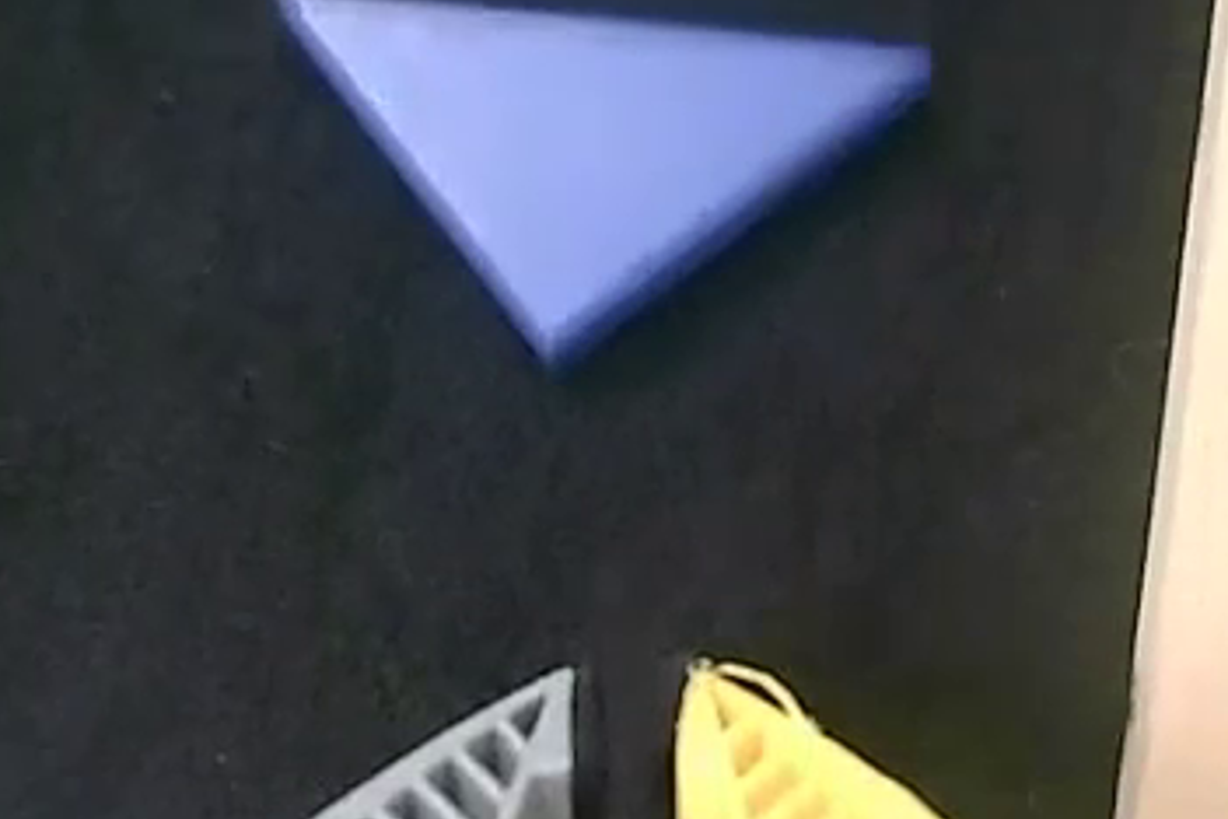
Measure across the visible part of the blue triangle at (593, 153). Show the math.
Physical span ~ 3.3 cm
Edges: (575, 350), (606, 19)
Apparent span = sqrt((606 - 575)**2 + (350 - 19)**2) = 332 px
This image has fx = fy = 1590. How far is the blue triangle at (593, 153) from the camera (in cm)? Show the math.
Distance = focal length * physical span / apparent span = 1590 * 3.3 / 332 = 15.8 cm
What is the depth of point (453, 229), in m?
0.15
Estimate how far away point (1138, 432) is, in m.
0.15
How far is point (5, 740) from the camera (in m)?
0.15
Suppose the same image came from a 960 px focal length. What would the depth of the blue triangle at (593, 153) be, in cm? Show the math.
Distance = focal length * physical span / apparent span = 960 * 3.3 / 332 = 9.5 cm
